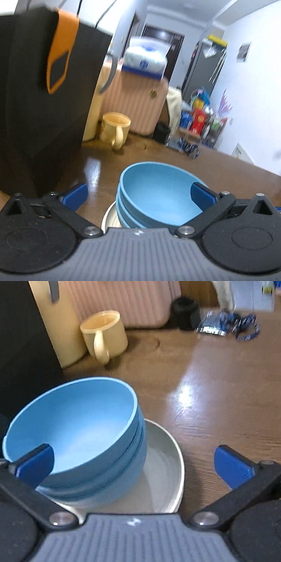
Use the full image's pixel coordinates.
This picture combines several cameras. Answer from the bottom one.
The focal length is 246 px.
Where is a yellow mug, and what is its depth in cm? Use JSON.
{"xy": [104, 339], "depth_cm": 52.5}
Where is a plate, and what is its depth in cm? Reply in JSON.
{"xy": [164, 468], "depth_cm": 29.6}
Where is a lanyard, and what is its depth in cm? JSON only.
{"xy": [240, 326], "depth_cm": 51.3}
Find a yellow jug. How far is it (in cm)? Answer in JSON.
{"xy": [48, 306], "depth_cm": 47.9}
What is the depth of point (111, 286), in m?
0.56
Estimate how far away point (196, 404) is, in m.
0.39
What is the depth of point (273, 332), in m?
0.49
